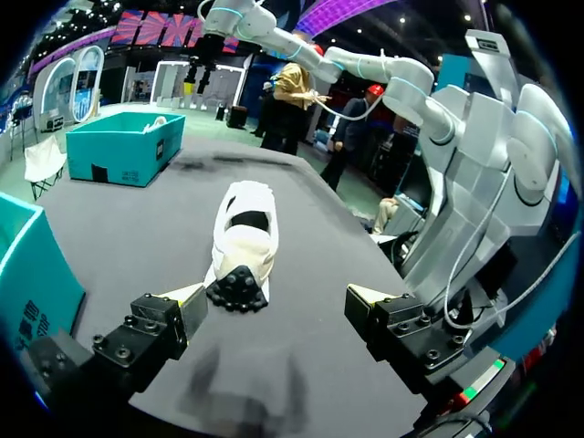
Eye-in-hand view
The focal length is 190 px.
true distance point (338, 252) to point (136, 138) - 0.53 metres
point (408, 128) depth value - 3.66 metres
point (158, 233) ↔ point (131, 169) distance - 0.21 metres
